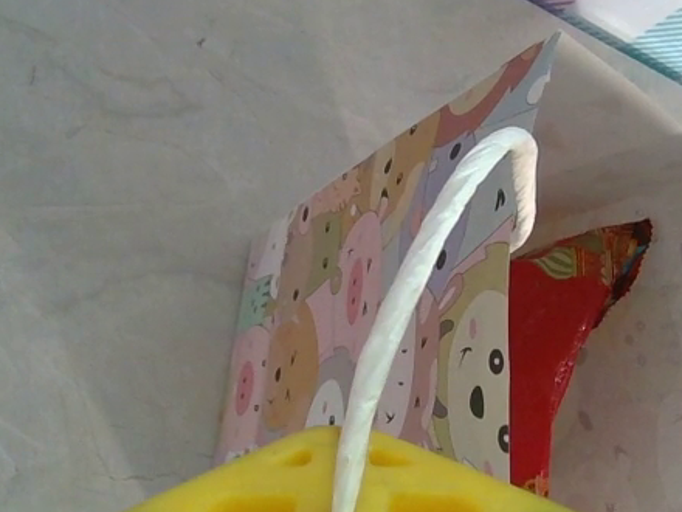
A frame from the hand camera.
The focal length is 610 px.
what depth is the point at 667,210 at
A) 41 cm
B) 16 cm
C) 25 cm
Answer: C
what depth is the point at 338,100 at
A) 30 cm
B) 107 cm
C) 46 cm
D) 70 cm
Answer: C
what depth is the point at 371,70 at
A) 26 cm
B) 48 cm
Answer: B
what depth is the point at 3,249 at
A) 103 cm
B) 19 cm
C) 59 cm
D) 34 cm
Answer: D
